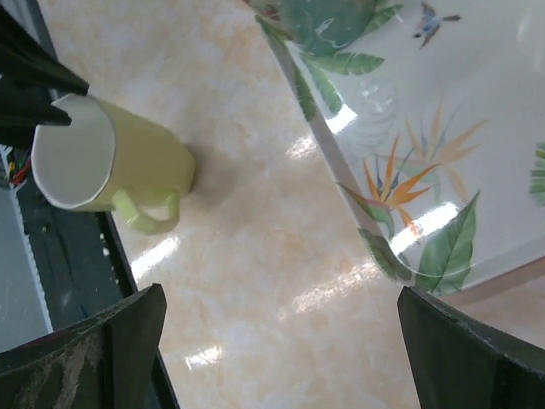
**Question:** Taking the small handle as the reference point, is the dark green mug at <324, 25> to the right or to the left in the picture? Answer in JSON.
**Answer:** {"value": "right"}

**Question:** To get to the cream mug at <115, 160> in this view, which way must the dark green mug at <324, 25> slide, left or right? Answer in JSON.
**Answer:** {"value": "left"}

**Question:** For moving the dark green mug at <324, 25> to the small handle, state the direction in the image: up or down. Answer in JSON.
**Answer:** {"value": "down"}

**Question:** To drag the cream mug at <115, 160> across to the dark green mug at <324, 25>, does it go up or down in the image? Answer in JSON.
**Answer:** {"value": "up"}

